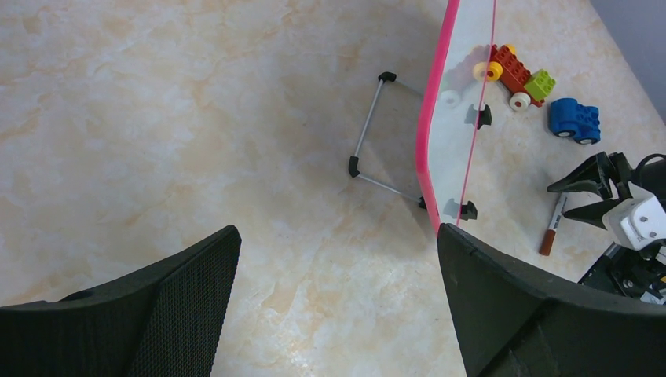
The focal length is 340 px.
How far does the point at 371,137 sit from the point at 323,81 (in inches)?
3.67

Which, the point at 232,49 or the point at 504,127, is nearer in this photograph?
the point at 232,49

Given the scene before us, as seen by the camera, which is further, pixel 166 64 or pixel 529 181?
pixel 529 181

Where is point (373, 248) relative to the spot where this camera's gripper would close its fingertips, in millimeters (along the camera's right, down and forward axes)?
(42, 53, 260)

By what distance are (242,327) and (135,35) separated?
0.333 metres

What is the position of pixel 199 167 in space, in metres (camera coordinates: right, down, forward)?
(-0.149, -0.022, 0.362)

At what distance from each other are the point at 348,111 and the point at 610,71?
21.77 inches

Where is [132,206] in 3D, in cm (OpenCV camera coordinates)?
(-20.5, 1.8, 33.4)

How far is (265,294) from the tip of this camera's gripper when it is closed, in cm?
24.3

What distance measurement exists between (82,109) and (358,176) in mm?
301

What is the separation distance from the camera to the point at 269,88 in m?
0.405

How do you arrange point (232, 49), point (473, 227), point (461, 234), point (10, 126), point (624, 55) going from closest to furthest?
point (461, 234) → point (10, 126) → point (232, 49) → point (473, 227) → point (624, 55)

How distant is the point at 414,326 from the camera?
1.339 ft

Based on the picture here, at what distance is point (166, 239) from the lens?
1.111 feet

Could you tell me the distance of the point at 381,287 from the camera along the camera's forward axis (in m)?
0.403

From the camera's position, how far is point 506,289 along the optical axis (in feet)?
0.284

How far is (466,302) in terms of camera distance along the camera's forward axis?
4.48 inches

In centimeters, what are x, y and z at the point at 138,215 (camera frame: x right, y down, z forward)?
(-19.9, 2.7, 33.4)

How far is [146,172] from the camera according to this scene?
34.4 cm

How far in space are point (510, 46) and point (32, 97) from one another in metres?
0.603

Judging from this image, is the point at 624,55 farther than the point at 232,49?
Yes

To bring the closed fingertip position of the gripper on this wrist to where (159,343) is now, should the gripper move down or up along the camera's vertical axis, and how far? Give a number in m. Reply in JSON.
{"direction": "down", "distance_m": 0.019}

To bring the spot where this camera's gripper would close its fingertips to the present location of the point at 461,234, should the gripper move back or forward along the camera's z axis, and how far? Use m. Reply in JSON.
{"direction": "back", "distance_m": 0.025}

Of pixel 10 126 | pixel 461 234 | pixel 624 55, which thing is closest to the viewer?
pixel 461 234

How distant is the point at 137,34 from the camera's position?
0.367 meters

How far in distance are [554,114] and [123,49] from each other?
0.604m

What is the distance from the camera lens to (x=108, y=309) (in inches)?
2.58
